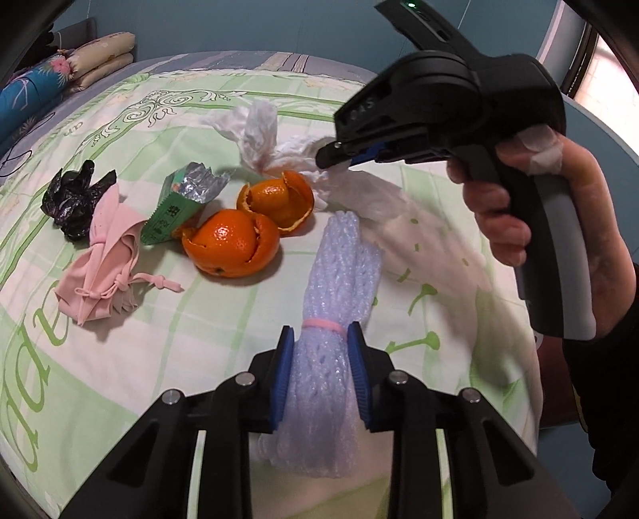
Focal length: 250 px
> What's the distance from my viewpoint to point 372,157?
About 176 mm from the camera.
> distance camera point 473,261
It's about 212 mm away.
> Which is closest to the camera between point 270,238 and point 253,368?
Point 253,368 is closer.
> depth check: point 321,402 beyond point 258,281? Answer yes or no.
No
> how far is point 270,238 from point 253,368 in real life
Best guess: 96 mm.
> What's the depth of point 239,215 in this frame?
156 mm or so.
